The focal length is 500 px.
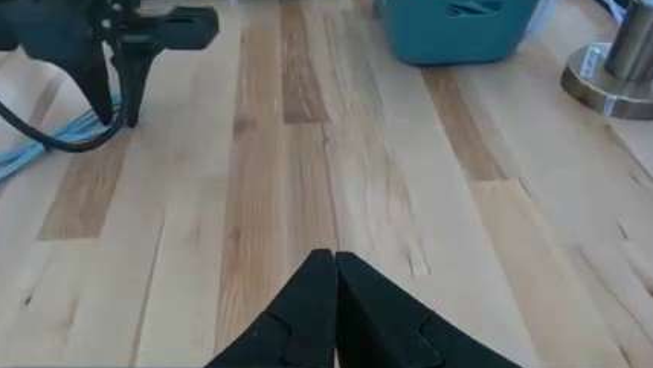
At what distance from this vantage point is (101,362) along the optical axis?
0.268 m

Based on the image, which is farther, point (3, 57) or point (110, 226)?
point (3, 57)

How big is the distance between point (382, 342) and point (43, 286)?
305 millimetres

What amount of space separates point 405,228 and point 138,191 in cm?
19.8

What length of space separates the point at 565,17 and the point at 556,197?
28.7cm

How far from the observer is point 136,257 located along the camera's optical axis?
32.1 cm

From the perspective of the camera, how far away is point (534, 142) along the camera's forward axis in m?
0.402

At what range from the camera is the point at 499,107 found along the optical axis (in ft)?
1.428

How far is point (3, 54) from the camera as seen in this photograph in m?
0.528

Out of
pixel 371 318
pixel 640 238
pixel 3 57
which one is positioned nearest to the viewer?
pixel 371 318

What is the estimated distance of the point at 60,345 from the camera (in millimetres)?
274

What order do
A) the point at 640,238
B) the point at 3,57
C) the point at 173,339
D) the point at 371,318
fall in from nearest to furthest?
the point at 371,318 → the point at 173,339 → the point at 640,238 → the point at 3,57

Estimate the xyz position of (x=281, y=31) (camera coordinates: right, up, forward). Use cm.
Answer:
(-5.0, 16.8, 54.6)

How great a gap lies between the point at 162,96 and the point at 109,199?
13.5 centimetres

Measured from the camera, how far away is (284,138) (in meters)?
0.410

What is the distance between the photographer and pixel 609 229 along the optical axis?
1.103 feet

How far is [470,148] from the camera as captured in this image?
1.303 ft

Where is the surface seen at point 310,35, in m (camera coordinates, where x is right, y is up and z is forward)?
(-0.018, 0.160, 0.538)

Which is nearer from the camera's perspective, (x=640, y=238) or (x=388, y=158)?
(x=640, y=238)

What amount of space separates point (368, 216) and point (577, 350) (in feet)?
0.473

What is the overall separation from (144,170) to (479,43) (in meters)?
0.316

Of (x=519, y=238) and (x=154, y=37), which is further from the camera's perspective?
(x=154, y=37)

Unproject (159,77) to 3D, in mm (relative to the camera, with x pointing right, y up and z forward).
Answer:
(-167, 107, 485)
